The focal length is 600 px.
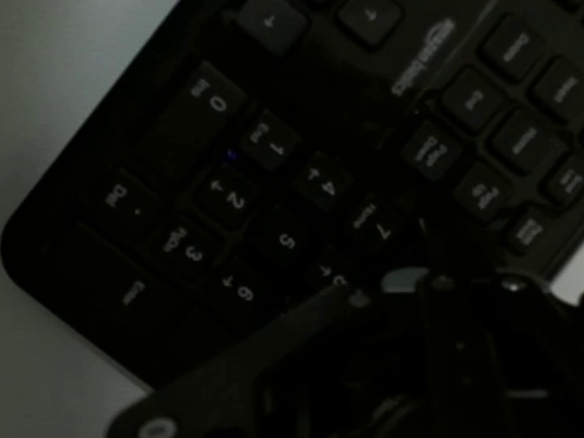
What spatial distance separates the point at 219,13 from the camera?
16.6cm

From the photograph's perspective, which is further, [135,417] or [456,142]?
[456,142]

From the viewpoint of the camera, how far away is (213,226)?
17.2cm

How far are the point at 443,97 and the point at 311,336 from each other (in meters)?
0.089

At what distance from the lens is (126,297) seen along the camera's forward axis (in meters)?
0.174

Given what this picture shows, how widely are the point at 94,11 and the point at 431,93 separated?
100 mm

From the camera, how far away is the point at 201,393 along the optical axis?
3.76 inches

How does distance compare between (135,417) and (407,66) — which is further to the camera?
(407,66)

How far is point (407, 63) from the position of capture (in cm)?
16.7

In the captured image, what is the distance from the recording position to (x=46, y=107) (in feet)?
0.585

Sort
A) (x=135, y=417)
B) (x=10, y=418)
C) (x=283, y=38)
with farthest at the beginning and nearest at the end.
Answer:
1. (x=10, y=418)
2. (x=283, y=38)
3. (x=135, y=417)

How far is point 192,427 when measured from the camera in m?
0.089

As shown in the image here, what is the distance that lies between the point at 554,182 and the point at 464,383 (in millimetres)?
102

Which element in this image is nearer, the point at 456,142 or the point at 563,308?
the point at 563,308

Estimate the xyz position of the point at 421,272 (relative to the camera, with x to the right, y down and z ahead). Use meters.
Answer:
(0.031, 0.013, 0.140)

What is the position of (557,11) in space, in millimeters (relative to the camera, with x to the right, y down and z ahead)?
(76, -60, 167)

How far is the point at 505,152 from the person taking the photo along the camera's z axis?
16.8cm

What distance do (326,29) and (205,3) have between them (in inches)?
1.36

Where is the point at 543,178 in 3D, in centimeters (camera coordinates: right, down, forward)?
(7.4, -1.2, 17.2)

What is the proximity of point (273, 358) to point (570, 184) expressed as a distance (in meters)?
0.113

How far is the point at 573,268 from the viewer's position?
20.0cm

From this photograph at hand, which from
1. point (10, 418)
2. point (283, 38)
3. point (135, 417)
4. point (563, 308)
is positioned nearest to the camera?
point (135, 417)

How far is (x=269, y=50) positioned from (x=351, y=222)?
0.175 ft
